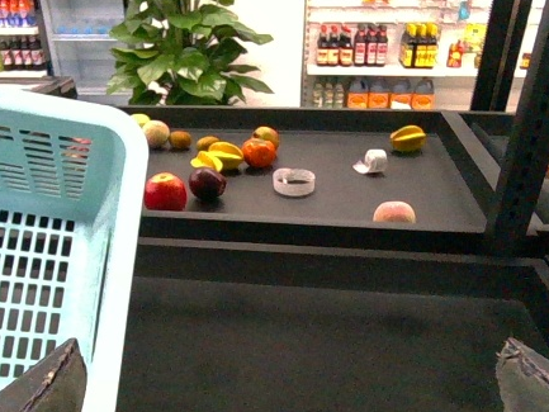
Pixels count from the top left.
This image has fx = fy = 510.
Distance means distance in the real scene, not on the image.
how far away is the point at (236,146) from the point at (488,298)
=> ~32 inches
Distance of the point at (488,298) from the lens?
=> ~32 inches
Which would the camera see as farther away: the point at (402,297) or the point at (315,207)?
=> The point at (315,207)
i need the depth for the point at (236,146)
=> ~56 inches
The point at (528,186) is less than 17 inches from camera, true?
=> No
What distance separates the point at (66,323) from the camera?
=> ~19 inches
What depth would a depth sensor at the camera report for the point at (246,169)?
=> ~52 inches
